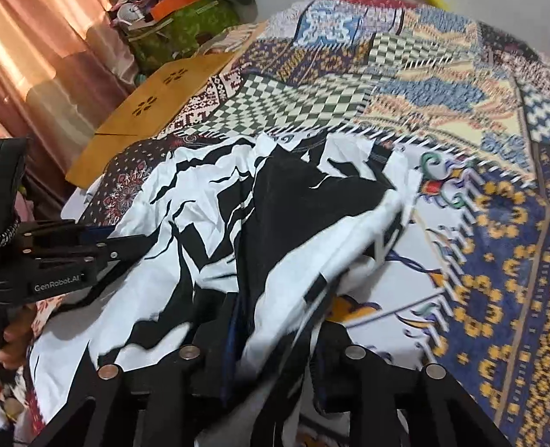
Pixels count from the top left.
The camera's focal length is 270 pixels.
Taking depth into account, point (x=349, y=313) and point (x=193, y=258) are 9.8 cm apart.
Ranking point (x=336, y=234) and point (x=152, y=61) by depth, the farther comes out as point (x=152, y=61).
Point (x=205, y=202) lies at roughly 16.8 cm from the camera.
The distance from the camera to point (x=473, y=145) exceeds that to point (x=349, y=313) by 2.4 cm.
